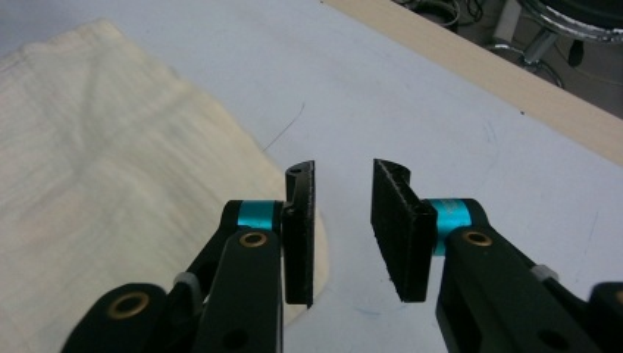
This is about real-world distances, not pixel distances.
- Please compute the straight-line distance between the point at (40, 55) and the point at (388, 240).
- 29.7 centimetres
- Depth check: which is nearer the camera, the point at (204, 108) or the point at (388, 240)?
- The point at (388, 240)
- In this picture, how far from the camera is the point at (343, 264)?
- 18.2 centimetres
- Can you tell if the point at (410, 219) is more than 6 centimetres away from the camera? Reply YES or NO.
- YES
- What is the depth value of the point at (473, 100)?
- 25.4 centimetres
